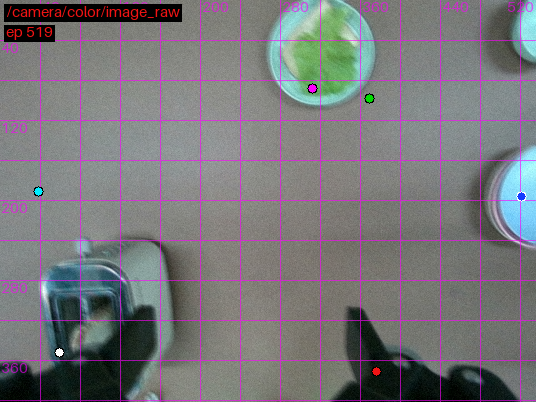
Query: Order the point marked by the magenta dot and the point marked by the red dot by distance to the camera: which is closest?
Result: point marked by the red dot
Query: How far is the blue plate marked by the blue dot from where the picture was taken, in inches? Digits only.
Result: 25
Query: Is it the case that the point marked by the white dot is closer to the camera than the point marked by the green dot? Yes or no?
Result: Yes.
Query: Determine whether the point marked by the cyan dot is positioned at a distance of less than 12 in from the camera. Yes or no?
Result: No.
